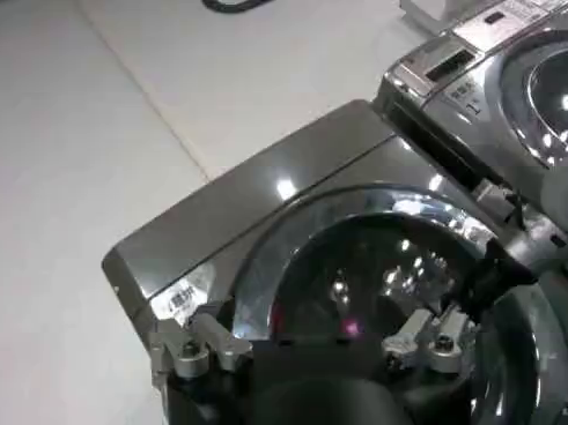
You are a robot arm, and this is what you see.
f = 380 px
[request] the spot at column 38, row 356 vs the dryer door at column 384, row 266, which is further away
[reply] The spot at column 38, row 356.
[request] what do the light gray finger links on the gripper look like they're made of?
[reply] Metal, probably aluminum
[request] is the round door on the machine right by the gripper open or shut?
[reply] It looks shut.
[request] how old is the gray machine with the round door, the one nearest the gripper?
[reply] Can't tell its age from the photo.
